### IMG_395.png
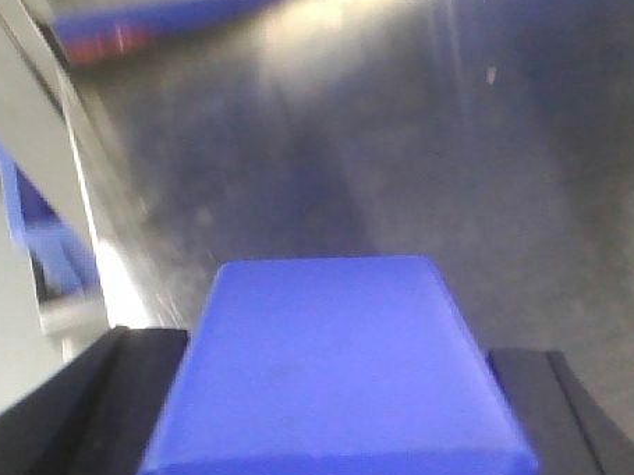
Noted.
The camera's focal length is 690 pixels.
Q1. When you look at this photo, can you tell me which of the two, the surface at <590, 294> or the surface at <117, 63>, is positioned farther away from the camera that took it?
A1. surface at <117, 63>

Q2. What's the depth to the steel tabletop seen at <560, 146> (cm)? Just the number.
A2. 40.9

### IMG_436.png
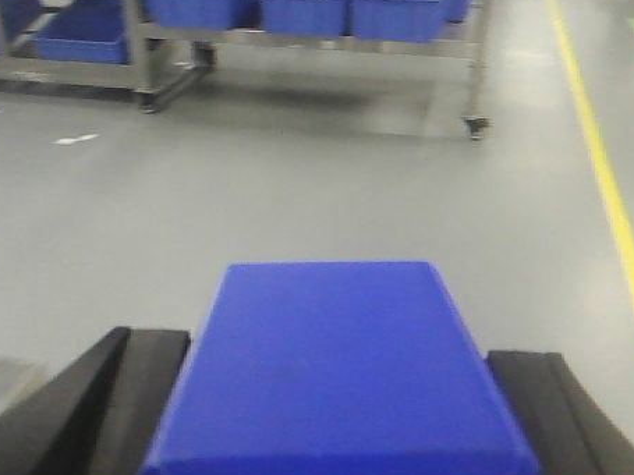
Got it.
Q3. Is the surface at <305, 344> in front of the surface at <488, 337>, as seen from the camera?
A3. yes

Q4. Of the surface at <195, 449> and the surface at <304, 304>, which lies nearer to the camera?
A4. surface at <195, 449>

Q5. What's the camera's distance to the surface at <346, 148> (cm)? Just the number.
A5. 255.6

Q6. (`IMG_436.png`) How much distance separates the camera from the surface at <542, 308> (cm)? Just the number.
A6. 179.0

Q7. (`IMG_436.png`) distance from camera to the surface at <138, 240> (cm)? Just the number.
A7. 208.2

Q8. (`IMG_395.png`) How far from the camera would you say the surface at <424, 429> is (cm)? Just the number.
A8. 7.8

